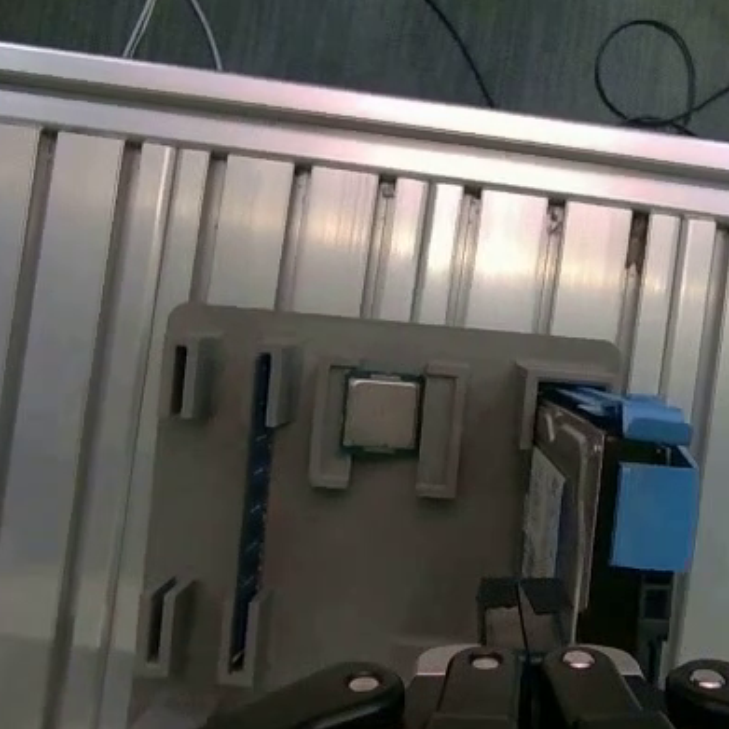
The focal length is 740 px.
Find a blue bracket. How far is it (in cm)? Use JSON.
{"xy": [651, 504], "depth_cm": 18.6}
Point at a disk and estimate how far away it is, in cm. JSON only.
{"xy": [565, 496], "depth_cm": 22.6}
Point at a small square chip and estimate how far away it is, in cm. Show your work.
Pixel: (381, 411)
Endpoints: (381, 375), (381, 452)
Size in pixels = 452 − 375 = 77 px
True size ≈ 3.4 cm
Depth = focal length × true size / size in pixels = 740 × 3.4 / 77 = 32.7 cm
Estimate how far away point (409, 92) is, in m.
1.193
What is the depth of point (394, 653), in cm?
33.2
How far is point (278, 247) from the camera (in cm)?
34.5
